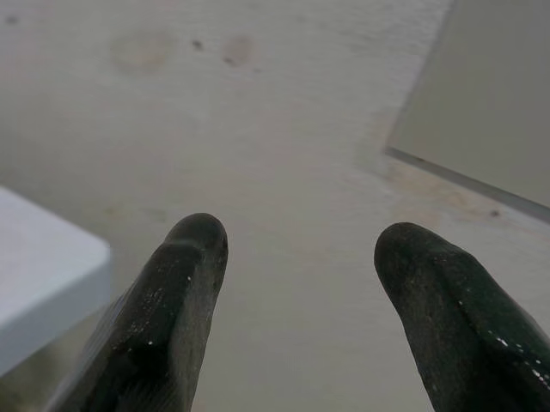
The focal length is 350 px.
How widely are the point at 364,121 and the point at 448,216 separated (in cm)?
10.0

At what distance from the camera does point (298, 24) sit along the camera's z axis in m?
0.27

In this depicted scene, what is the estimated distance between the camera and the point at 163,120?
354 mm

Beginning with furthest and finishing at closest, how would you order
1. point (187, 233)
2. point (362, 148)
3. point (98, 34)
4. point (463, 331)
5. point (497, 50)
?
1. point (98, 34)
2. point (362, 148)
3. point (497, 50)
4. point (187, 233)
5. point (463, 331)

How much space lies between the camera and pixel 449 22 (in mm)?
230

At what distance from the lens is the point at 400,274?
0.09 meters

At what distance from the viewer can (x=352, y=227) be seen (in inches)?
12.20

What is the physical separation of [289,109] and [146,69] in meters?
0.15

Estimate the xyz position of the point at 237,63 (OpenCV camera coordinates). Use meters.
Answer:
(-0.035, -0.124, 0.302)

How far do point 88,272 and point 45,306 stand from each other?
3.7cm

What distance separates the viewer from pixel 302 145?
0.992ft

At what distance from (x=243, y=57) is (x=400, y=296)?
263 millimetres

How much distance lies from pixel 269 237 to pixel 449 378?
285mm

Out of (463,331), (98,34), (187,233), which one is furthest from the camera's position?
(98,34)

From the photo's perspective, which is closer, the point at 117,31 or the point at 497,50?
the point at 497,50

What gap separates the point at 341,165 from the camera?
295 mm

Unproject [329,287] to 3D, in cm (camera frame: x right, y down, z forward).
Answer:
(5.0, 7.8, 34.1)

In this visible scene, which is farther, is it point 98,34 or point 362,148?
point 98,34

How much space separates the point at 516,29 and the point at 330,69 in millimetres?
121

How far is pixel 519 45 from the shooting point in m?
0.22

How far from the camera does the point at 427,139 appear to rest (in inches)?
10.24

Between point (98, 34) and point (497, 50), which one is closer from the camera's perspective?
point (497, 50)

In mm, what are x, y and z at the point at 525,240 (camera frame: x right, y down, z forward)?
(184, 25, 259)
